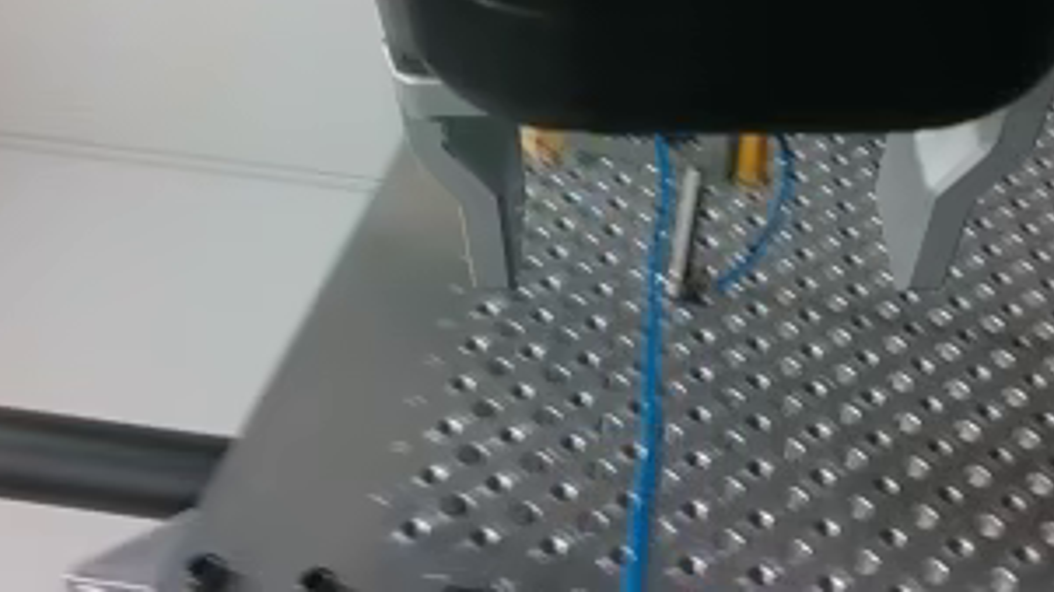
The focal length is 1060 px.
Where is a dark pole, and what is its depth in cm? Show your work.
Pixel: (110, 467)
Endpoints: (37, 503), (49, 416)
Size in the image = √((49 − 37)² + (503 − 416)²) = 88 px
Physical size ≈ 2.8 cm
Depth = focal length × physical size / size in the image = 1060 × 2.8 / 88 = 33.7 cm
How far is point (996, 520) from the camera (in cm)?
33.2
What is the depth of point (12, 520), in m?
1.15
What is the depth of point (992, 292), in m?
0.43
